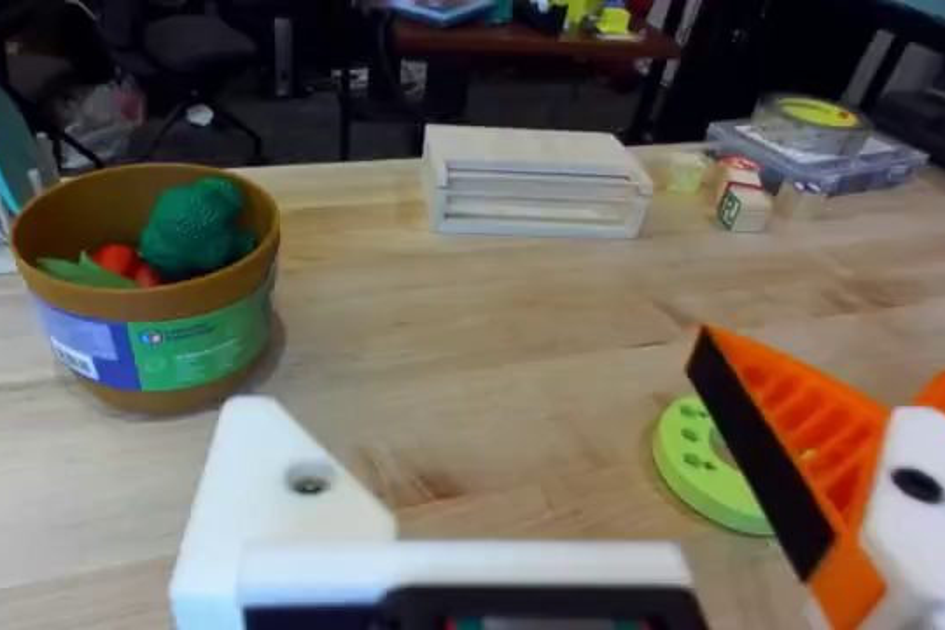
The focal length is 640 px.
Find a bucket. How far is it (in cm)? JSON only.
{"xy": [161, 343], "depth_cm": 32.4}
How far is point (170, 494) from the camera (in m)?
0.329
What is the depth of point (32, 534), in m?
0.306
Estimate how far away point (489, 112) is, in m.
3.105
